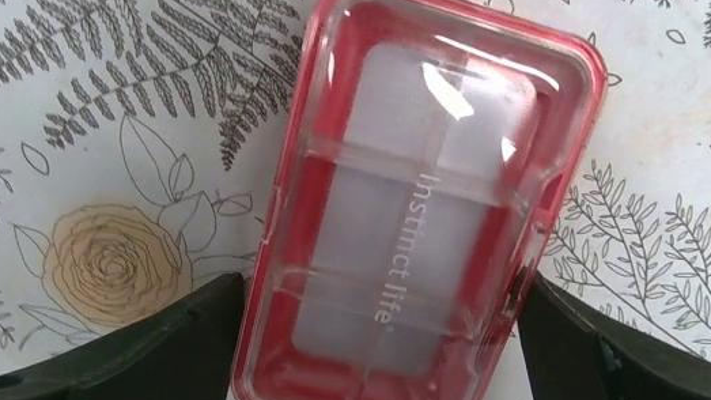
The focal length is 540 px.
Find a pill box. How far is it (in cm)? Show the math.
Pixel: (443, 110)
Opposite edges: (275, 179), (536, 264)
Size in pixels = √((536 - 275)² + (264 - 179)²) = 274 px
Real size ≈ 7.0 cm
Depth = focal length · real size / size in pixels = 540 · 7.0 / 274 = 13.8 cm
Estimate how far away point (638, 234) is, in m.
0.15
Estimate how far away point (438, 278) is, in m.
0.14
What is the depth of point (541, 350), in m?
0.11
